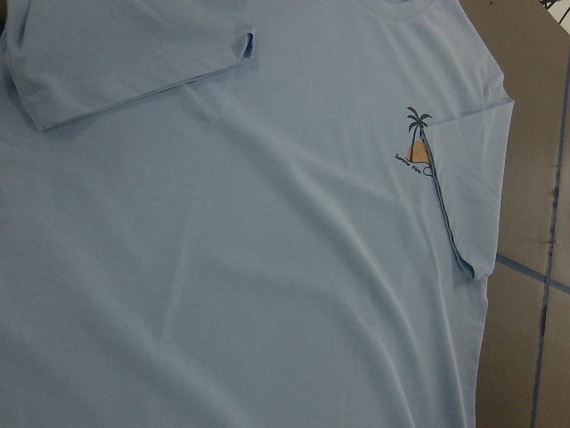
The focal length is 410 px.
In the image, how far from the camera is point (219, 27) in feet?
1.07

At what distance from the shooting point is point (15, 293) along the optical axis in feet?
0.80

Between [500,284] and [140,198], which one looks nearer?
[140,198]

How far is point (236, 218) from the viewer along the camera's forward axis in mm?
324

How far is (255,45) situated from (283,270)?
18.8 cm

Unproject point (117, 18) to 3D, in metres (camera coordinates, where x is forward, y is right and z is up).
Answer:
(0.284, -0.116, 0.136)

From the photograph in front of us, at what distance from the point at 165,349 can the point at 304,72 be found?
0.836 feet

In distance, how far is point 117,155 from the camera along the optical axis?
27.9 cm

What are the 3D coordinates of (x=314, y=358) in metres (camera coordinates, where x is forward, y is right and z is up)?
(0.356, 0.025, -0.122)

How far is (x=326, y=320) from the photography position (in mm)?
365

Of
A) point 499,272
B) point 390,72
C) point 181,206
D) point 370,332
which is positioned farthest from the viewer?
point 499,272

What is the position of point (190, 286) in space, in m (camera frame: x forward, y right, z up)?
(0.301, -0.069, -0.051)

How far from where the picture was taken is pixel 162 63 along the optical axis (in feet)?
0.98

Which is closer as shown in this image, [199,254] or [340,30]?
[199,254]

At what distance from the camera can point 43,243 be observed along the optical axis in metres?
0.25

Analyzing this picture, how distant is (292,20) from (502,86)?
0.33 metres

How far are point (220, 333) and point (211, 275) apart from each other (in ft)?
0.14

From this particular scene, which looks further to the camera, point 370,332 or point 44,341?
point 370,332

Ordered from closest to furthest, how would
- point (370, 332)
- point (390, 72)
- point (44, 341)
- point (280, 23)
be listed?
1. point (44, 341)
2. point (280, 23)
3. point (370, 332)
4. point (390, 72)

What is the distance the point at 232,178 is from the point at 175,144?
0.05 m

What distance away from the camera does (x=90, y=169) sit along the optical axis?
0.885ft

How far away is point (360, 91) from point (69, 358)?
0.33m

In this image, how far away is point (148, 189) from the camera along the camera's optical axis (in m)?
0.29
